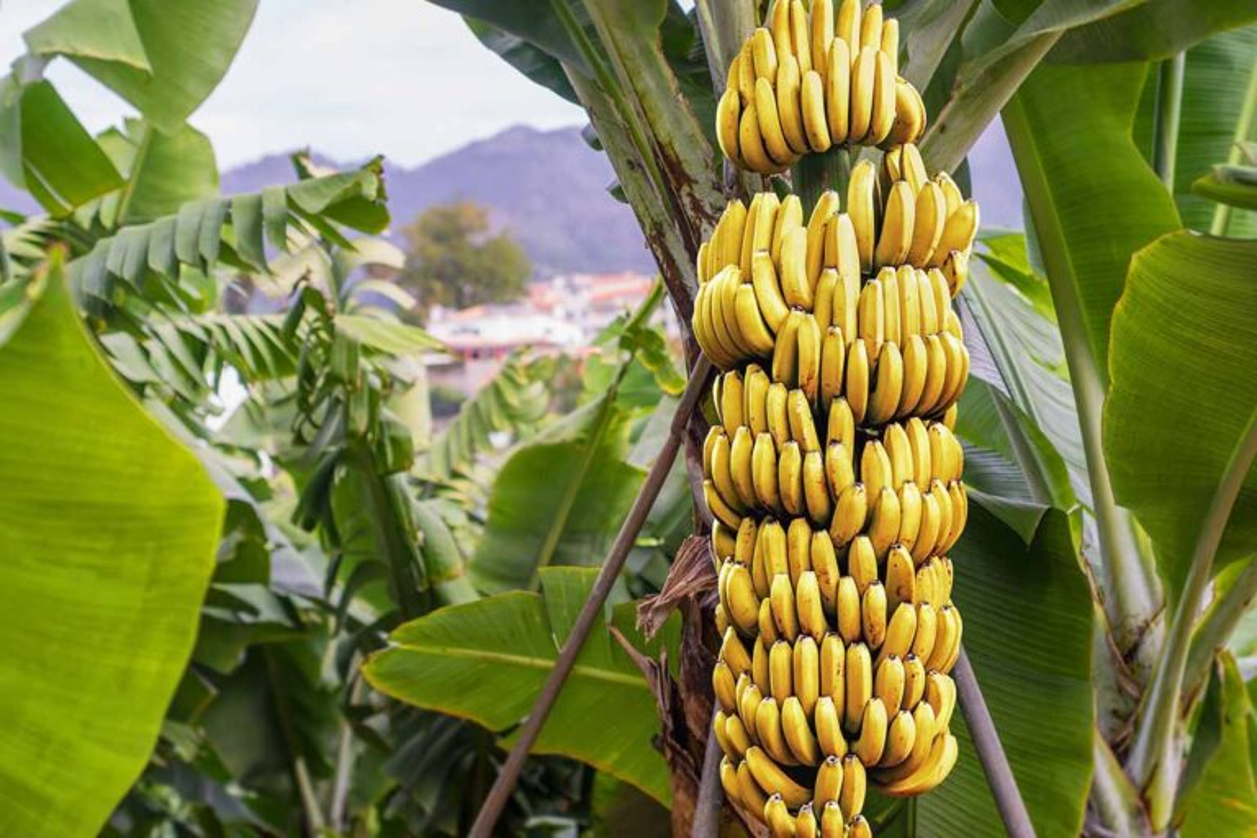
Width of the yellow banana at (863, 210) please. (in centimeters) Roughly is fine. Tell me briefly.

Width-wise, the yellow banana at (863, 210) comes in at 4 centimeters.

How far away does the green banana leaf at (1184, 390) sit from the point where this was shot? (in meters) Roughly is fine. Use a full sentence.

From the viewpoint of this photo, the green banana leaf at (1184, 390) is 2.64 meters away.

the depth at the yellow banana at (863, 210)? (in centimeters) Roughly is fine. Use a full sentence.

The yellow banana at (863, 210) appears at a camera distance of 218 centimeters.

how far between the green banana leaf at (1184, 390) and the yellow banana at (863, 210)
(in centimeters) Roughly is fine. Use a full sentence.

Measured point to point, the green banana leaf at (1184, 390) and the yellow banana at (863, 210) are 74 centimeters apart.

